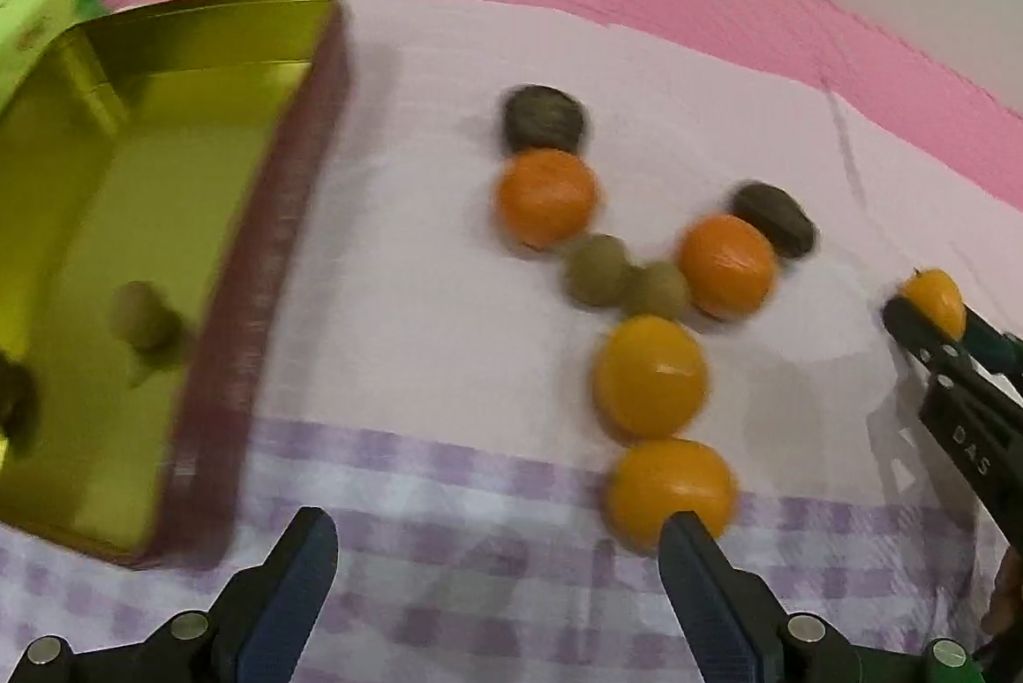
| the orange @ (549,195) width | 36 millimeters |
| the dark fruit @ (760,203) observed depth | 193 millimeters |
| viewer distance to the orange @ (549,195) | 183 millimeters |
| estimated depth of the tray @ (162,143) | 210 millimeters |
